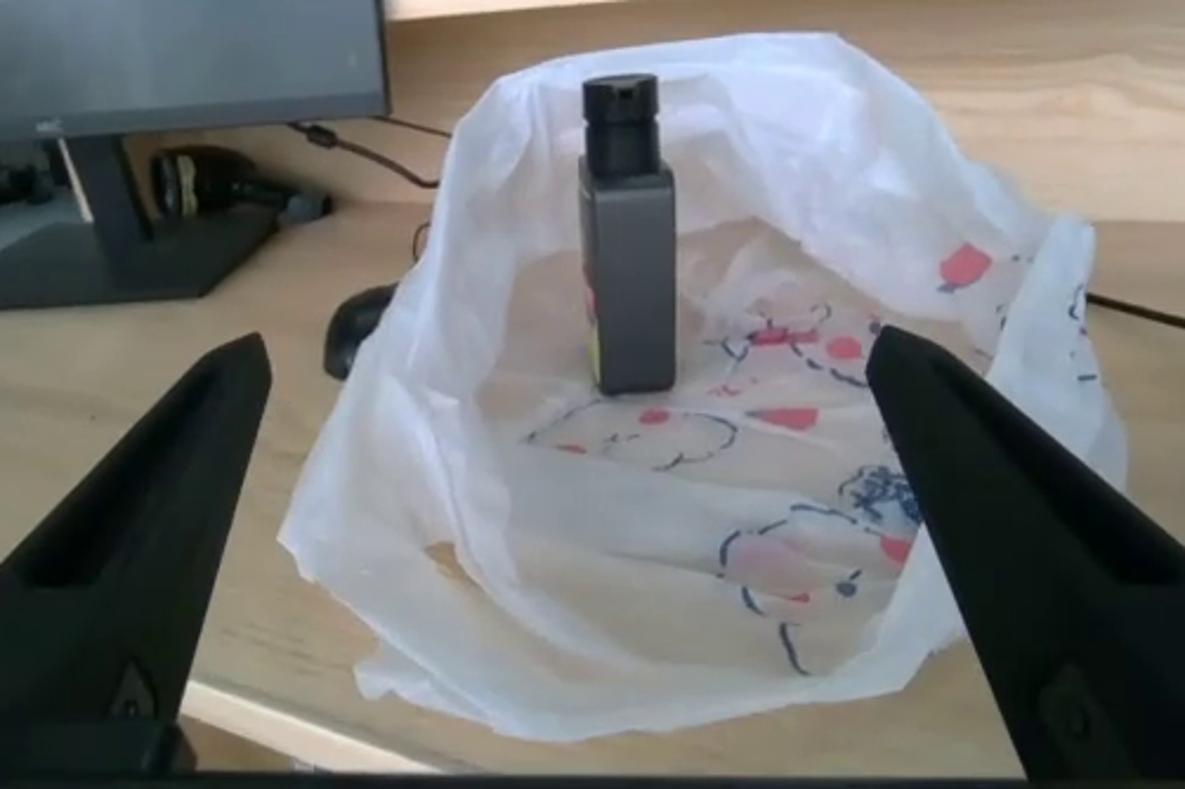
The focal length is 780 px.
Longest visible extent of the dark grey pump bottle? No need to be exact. about 140mm
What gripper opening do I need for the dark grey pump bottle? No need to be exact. about 39mm
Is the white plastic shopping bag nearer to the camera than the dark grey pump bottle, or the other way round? the white plastic shopping bag
